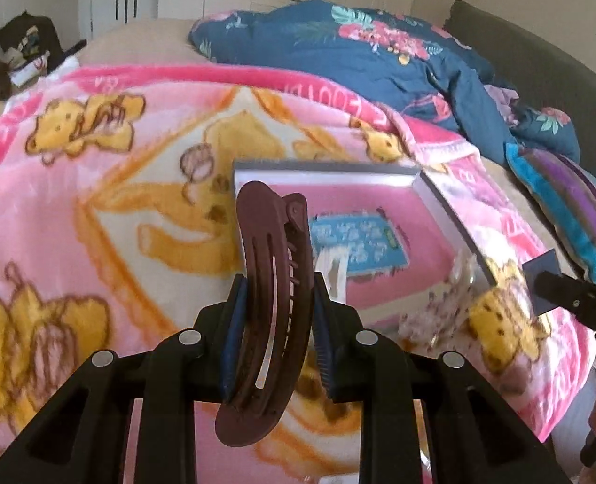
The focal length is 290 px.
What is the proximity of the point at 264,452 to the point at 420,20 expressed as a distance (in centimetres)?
150.0

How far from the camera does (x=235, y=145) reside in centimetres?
41.1

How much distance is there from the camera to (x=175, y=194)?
321 mm

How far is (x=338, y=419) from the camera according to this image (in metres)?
0.210

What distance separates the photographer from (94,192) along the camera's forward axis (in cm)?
28.3

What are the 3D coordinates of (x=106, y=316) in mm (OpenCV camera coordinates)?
(-168, 71, 211)

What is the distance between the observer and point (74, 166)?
0.293 meters

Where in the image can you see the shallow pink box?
(371, 244)

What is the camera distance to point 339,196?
0.392 meters

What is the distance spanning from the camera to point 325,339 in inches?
3.37

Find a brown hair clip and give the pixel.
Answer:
(270, 291)

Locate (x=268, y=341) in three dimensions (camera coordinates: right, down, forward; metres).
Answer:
(-0.011, 0.039, 0.108)

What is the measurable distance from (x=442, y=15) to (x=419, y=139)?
8.062ft

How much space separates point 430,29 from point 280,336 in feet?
4.608

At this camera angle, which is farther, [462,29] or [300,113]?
[462,29]

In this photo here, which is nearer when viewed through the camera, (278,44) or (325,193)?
(325,193)

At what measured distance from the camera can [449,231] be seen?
389 mm

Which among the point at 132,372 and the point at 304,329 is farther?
the point at 304,329

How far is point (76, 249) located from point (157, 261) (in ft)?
0.303
